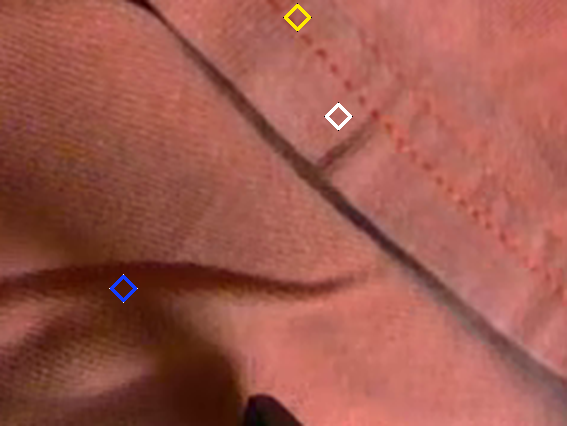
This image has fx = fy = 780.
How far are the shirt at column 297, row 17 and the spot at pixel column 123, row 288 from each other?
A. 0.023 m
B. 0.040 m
B.
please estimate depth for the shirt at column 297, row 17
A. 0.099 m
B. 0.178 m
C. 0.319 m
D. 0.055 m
A.
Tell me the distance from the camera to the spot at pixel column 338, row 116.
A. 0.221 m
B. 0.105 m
B.
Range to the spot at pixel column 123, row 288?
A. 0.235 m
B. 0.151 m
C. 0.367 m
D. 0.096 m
D.
